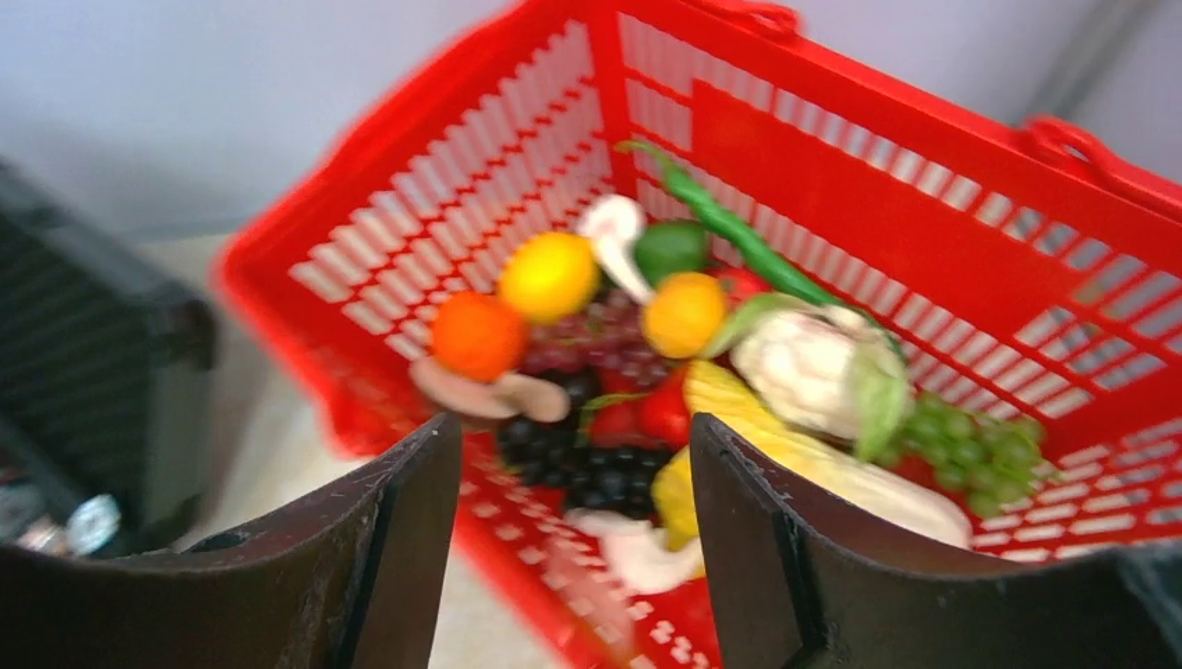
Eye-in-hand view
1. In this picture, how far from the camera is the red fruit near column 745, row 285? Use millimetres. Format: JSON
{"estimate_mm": 456}
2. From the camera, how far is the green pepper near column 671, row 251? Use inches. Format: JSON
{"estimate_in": 18.5}
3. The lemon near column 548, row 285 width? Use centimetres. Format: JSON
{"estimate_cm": 6.7}
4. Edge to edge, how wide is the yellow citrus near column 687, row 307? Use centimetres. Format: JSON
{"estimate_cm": 4.9}
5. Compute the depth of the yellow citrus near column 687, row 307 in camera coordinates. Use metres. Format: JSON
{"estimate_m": 0.418}
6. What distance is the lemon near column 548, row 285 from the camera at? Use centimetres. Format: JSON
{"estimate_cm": 45.6}
